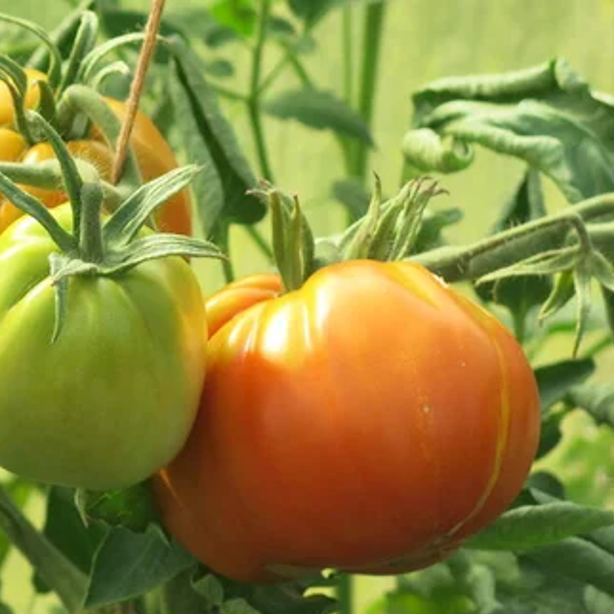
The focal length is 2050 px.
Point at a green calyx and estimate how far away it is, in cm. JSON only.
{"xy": [90, 225], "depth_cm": 46.3}
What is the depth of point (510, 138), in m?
0.644
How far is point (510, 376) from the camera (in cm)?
50.3
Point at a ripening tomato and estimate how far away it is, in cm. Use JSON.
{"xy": [349, 426], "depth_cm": 48.8}
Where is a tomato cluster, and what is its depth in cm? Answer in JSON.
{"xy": [214, 380], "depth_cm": 51.1}
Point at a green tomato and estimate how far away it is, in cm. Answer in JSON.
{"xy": [82, 370], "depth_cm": 46.4}
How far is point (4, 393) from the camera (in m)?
0.471
